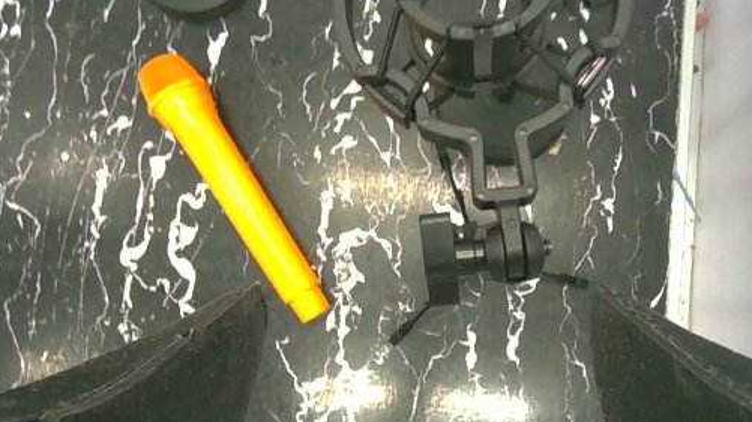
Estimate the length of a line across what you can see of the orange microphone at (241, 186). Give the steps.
Real span ≈ 23.2 cm
Edges: (152, 60), (327, 308)
Span in pixels = √((327 − 152)² + (308 − 60)²) = 304 px
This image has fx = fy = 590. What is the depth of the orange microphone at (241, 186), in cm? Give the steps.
Depth = focal length × real span ÷ span in pixels = 590 × 23.2 ÷ 304 = 45.0 cm
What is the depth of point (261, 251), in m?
0.45
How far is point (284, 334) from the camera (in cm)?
47.5
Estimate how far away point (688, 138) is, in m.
0.48
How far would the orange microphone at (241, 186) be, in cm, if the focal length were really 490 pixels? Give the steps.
Depth = focal length × real span ÷ span in pixels = 490 × 23.2 ÷ 304 = 37.4 cm
